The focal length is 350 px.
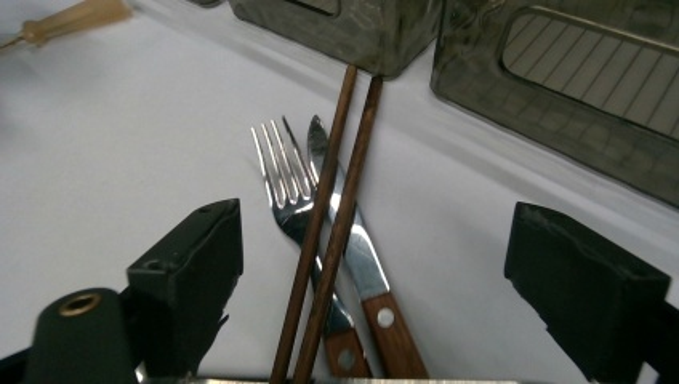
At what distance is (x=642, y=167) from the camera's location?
0.14m

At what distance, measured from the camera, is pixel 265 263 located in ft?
0.51

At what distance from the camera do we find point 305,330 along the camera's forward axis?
13.7 centimetres

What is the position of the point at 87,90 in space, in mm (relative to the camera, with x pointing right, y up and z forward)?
(-175, 71, 240)

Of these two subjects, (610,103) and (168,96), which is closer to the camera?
(610,103)

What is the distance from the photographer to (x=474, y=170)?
0.17 metres

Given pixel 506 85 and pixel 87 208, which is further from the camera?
pixel 87 208

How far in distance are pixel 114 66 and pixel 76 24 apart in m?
0.07

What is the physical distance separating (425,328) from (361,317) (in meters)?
0.03

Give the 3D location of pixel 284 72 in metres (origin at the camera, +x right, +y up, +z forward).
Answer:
(-0.035, 0.077, 0.224)

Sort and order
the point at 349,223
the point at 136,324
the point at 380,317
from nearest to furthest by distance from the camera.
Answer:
the point at 136,324 → the point at 380,317 → the point at 349,223

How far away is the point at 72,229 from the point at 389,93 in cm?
18.5

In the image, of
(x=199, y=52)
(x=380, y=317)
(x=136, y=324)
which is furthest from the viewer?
(x=199, y=52)

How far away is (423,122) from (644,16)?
95mm

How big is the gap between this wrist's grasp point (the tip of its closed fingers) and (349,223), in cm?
4.0

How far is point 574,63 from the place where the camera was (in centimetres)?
13.2

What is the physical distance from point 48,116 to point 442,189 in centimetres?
25.6

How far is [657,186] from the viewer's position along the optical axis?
0.14m

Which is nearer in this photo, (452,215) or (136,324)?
(136,324)

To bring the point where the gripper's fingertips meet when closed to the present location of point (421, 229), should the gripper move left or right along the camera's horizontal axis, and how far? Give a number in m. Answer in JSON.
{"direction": "right", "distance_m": 0.028}

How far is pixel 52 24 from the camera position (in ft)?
0.90

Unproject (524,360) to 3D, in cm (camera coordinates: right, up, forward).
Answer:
(6.5, -6.0, 12.2)

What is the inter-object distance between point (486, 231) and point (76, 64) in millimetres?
304

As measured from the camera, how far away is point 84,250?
170 millimetres

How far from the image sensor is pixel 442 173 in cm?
16.9

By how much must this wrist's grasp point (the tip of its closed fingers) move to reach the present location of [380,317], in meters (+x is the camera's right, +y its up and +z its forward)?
(0.006, -0.040, 0.015)

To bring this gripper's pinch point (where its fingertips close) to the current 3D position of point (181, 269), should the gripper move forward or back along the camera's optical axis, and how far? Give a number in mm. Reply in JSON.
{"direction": "back", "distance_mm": 48}
